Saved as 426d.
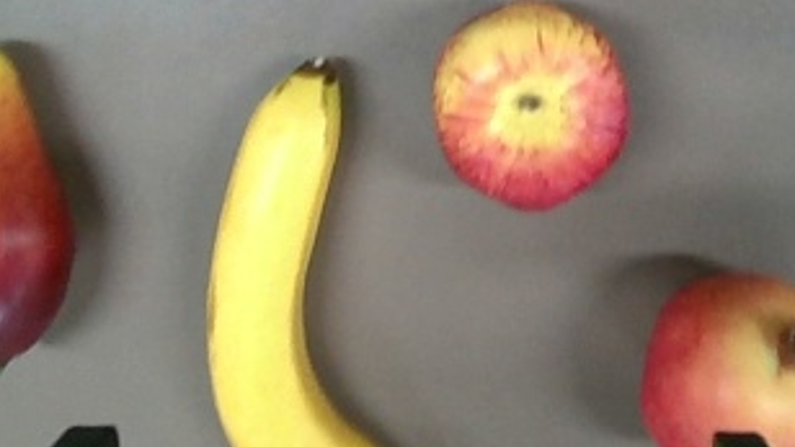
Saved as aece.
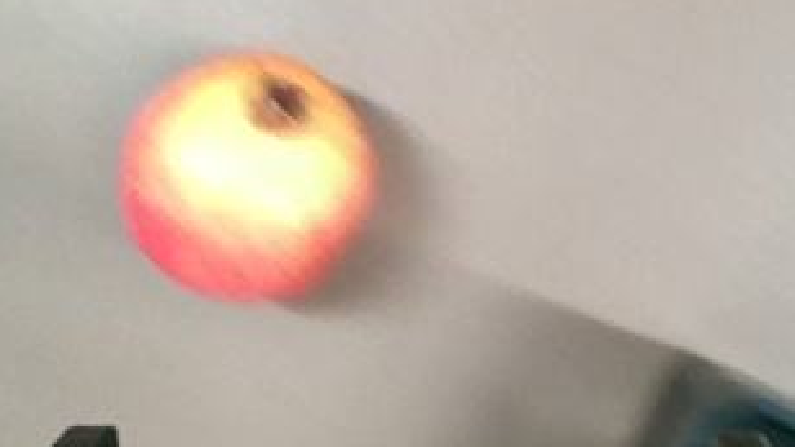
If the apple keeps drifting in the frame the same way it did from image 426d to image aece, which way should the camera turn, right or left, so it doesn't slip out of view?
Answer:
left
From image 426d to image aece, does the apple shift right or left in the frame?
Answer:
left
